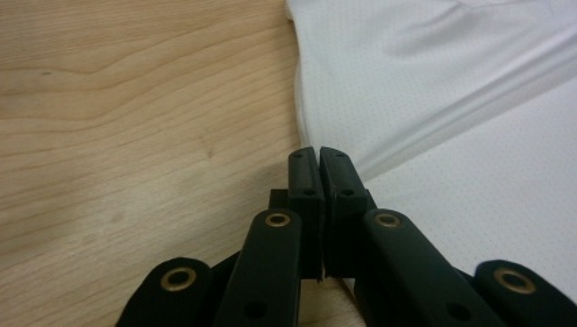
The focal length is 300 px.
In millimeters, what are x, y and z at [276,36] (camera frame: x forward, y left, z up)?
(152, 6, 66)

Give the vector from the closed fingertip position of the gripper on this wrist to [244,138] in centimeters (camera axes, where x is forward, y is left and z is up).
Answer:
(0.9, 2.8, 1.8)

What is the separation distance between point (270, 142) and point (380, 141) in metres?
0.05

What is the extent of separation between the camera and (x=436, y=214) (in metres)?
0.10

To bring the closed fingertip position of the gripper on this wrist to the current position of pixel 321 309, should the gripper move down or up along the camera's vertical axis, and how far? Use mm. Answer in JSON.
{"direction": "down", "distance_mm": 40}

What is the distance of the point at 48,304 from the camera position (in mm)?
89

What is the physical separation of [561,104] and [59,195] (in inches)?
8.96

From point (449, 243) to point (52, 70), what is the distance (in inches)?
6.84

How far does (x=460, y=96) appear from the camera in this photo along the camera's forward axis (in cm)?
14.2

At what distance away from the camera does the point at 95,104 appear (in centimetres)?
12.3

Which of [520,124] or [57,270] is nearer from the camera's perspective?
[57,270]

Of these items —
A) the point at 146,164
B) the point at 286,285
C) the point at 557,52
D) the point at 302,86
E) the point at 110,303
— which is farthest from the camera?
the point at 557,52

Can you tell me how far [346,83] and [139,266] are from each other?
4.49 inches

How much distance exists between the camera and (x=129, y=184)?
0.11 metres

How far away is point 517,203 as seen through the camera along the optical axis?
0.12m

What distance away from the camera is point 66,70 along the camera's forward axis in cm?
12.9

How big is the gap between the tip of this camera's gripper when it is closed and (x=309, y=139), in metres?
0.02

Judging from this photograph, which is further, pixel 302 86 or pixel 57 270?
pixel 302 86

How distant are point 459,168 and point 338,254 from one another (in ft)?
0.23

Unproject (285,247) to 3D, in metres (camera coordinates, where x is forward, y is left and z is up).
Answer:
(0.062, 0.001, -0.017)

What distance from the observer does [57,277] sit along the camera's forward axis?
9.3 cm

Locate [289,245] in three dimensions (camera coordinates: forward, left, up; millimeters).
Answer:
(62, 0, -17)

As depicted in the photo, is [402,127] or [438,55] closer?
[402,127]

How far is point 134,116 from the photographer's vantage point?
0.12 metres

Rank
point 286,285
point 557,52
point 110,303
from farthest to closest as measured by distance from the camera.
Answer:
point 557,52
point 110,303
point 286,285

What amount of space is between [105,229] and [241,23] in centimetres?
11.5

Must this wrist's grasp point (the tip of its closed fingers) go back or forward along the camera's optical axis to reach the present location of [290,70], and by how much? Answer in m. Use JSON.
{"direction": "forward", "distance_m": 0.028}
